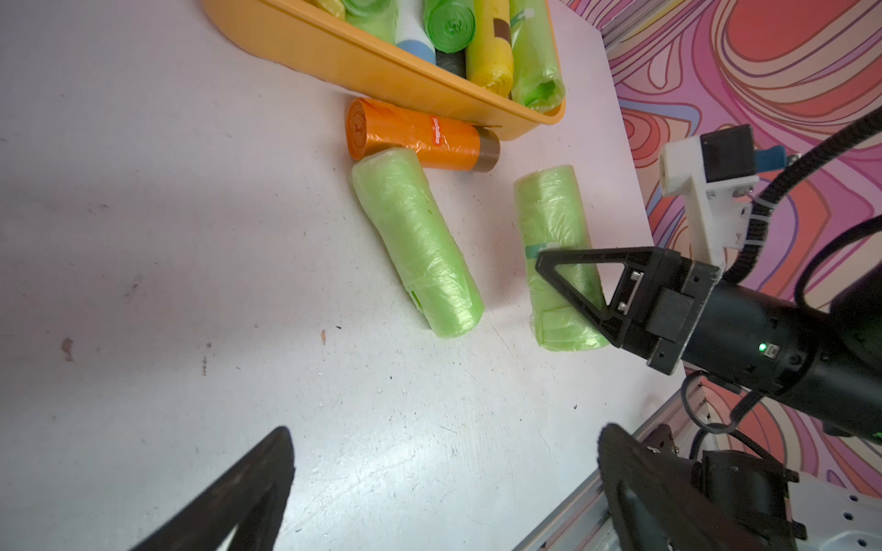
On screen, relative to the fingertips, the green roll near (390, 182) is higher.
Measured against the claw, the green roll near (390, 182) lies left.
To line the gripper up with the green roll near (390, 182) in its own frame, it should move 3.7 centimeters to the left and 4.1 centimeters up.
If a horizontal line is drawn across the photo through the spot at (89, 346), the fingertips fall below it.
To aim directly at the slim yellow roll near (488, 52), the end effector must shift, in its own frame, up.
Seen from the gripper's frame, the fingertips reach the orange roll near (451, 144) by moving 0.9 centimeters to the right, 5.8 centimeters up and 23.5 centimeters forward.
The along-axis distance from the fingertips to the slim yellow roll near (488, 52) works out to 26.3 centimeters.
